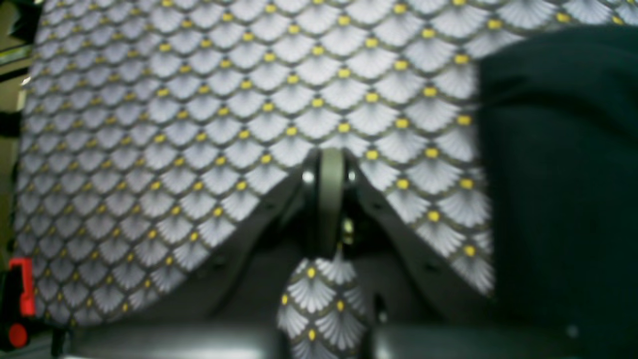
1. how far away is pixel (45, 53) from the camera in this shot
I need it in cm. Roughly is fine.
28 cm
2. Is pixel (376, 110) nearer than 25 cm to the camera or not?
yes
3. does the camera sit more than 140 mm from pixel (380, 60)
yes
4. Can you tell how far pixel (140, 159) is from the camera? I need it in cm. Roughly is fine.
23 cm
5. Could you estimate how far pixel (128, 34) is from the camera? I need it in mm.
248 mm
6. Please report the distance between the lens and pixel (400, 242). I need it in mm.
71 mm
